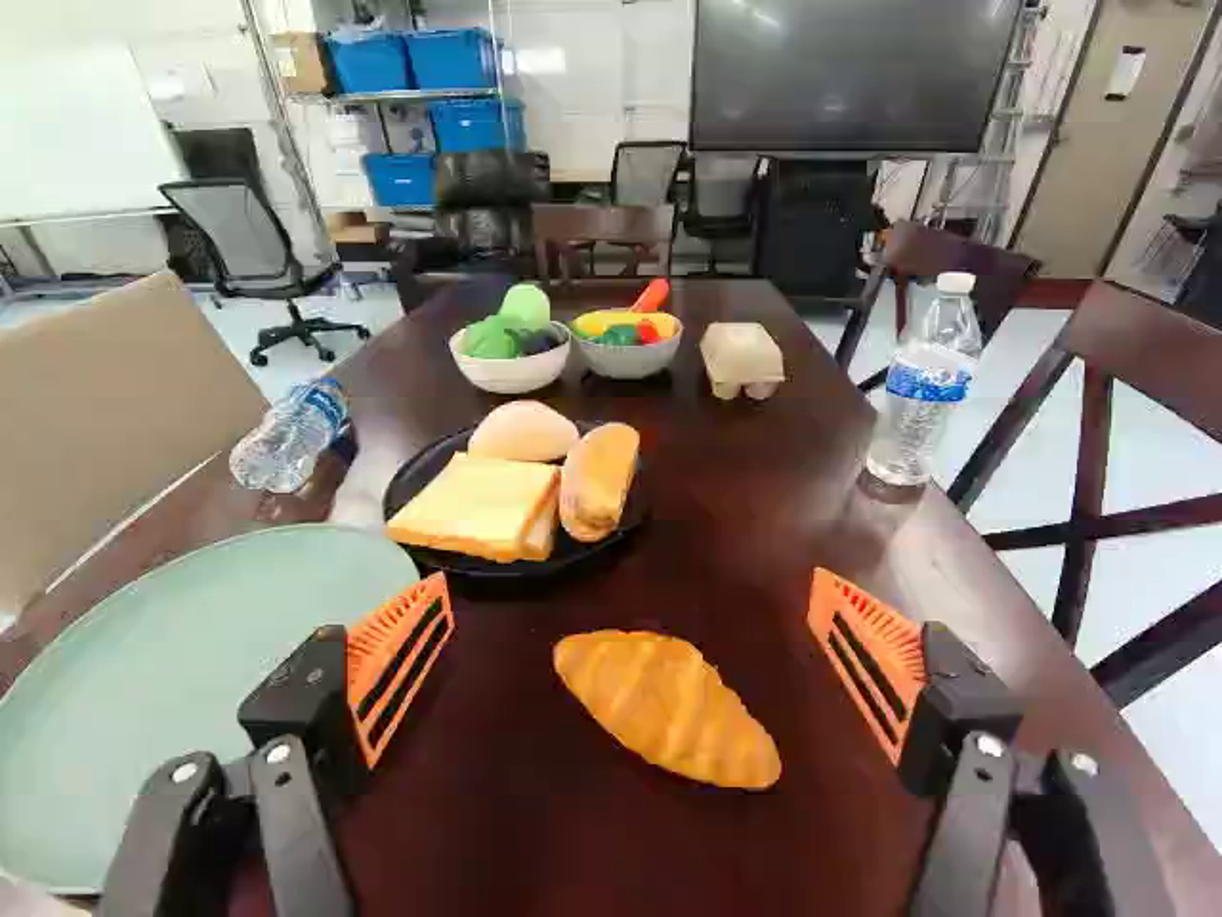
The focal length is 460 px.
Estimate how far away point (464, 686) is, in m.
0.298
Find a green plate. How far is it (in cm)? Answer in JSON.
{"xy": [142, 686], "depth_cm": 28.8}
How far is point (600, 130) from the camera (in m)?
3.062
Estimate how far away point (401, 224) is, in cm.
328.4
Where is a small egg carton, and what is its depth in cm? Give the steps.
Position in the image: (739, 352)
Edges: (705, 362), (781, 362)
Apparent span = 781 - 705 = 76 px
Physical span: about 9.7 cm
Depth = focal length * physical span / apparent span = 460 * 9.7 / 76 = 58.7 cm
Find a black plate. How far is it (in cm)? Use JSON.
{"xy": [430, 459], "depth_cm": 49.1}
